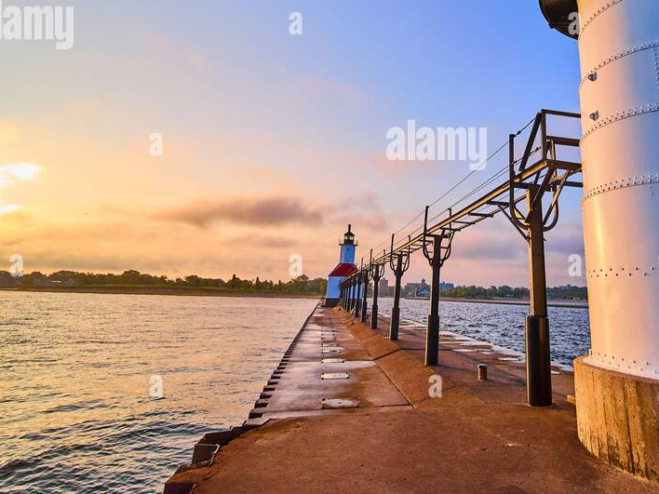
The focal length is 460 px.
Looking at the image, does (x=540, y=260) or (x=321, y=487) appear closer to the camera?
(x=321, y=487)

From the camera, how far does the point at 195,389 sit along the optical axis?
74.5 feet

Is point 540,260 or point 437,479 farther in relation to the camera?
point 540,260

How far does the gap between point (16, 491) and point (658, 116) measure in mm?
14880

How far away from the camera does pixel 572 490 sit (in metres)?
6.14

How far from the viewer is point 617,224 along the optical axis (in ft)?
22.8

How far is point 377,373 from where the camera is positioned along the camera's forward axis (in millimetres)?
20146

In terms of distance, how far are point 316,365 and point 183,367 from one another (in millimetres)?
8997

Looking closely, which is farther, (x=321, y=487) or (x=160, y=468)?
(x=160, y=468)

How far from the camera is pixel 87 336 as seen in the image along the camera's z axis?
47.8 m

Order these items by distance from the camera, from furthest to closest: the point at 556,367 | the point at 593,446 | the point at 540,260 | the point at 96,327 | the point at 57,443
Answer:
the point at 96,327 > the point at 556,367 > the point at 57,443 > the point at 540,260 > the point at 593,446

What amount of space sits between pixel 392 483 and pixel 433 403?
5.99m

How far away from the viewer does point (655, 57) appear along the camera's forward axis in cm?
645

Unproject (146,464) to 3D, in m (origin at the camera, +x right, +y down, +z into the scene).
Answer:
(-4.12, 5.20, 13.46)

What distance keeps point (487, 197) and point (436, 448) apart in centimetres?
767

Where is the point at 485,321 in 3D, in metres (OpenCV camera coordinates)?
(26.98, 12.50, 75.39)

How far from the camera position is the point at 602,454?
7059mm

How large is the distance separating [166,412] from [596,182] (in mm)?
16497

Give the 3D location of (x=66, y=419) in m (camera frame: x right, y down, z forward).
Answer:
(-8.06, 5.39, 18.34)

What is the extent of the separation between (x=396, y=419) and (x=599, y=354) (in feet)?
16.8

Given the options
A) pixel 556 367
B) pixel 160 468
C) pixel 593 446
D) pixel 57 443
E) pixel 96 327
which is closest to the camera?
pixel 593 446

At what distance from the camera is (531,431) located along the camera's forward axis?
913 centimetres

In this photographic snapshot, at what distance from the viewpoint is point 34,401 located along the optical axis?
70.0ft
